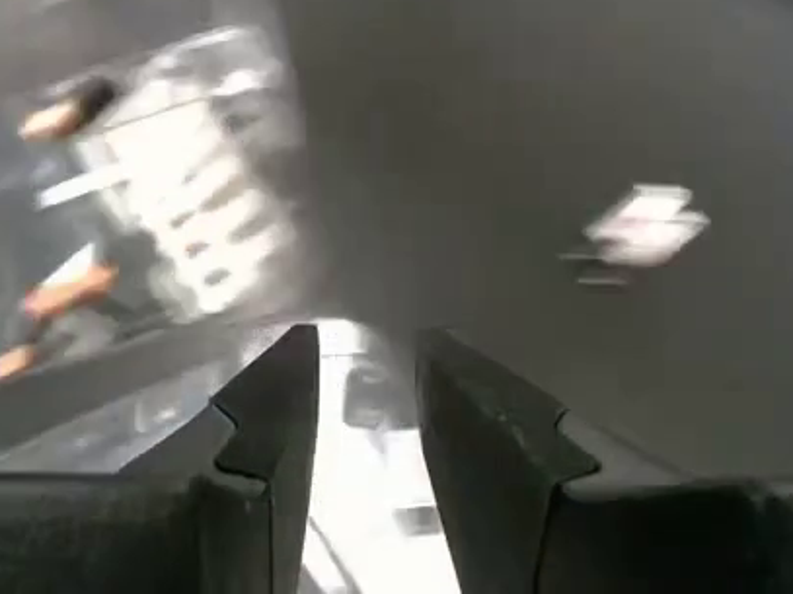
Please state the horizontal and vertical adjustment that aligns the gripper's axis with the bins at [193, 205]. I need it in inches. Go 2.7 inches to the left and 1.2 inches down.
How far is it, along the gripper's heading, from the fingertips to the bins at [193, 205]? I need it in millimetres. Estimated 205 millimetres.
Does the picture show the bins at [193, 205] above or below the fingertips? In the picture, the bins at [193, 205] is above the fingertips.
